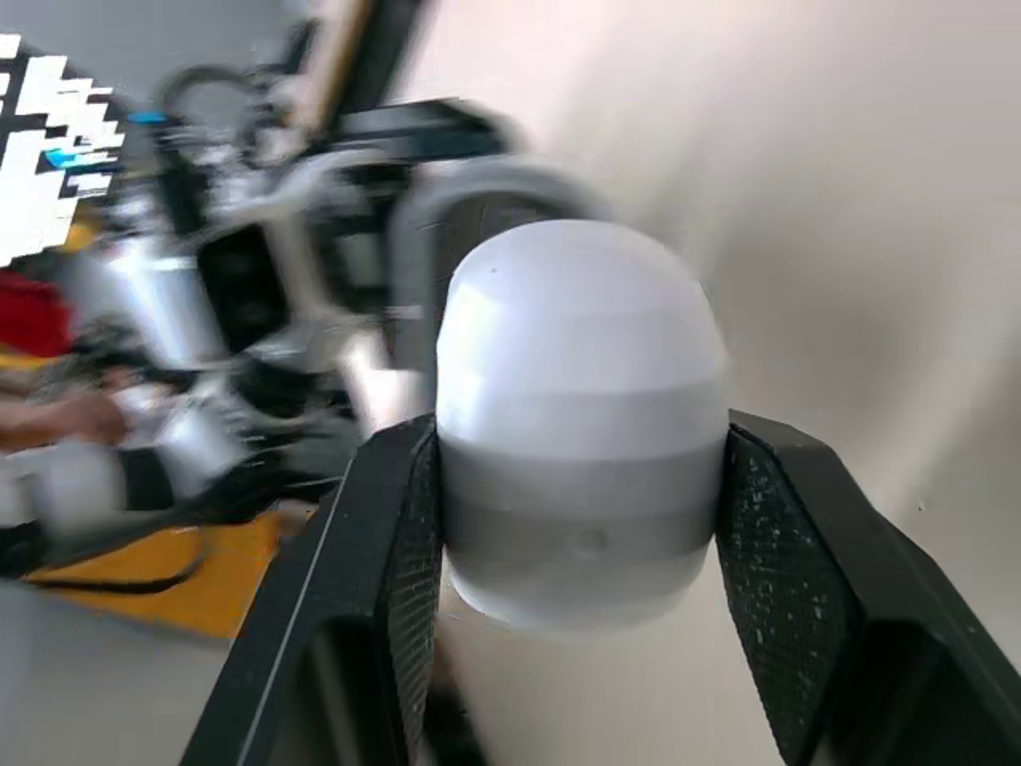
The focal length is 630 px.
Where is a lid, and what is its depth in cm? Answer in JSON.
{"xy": [573, 415], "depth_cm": 7.7}
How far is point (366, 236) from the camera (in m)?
0.215
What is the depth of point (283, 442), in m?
0.390
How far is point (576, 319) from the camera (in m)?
0.080
